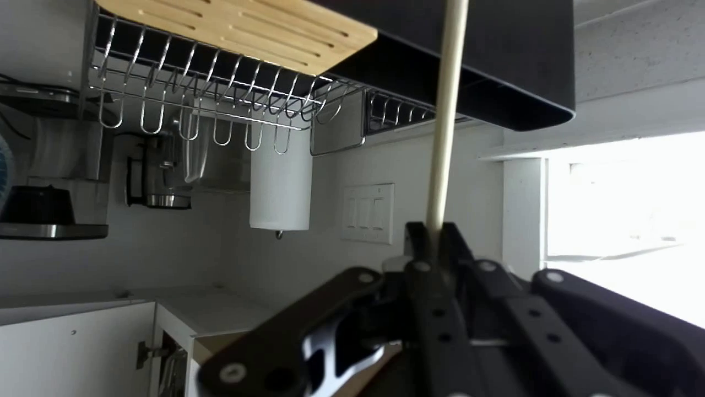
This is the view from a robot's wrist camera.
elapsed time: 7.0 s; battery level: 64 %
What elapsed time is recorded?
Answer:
The recorded elapsed time is 7.0 s.
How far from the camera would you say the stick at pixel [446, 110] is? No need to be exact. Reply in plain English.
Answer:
From the lens, the stick at pixel [446, 110] is about 0.14m away.
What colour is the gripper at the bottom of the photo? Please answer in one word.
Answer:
Black
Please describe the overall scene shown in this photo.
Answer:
The photo shows what appears to be a kitchen with pale walls, seen past a dark mechanical gripper that holds a long, thin stick. A metal rack with a row of hooks is mounted near the top, with a white roll hanging near it. Bright light enters through a window on the right, and a white cabinet stands at the lower left.
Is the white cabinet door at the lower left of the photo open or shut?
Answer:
The white cabinet door is open.
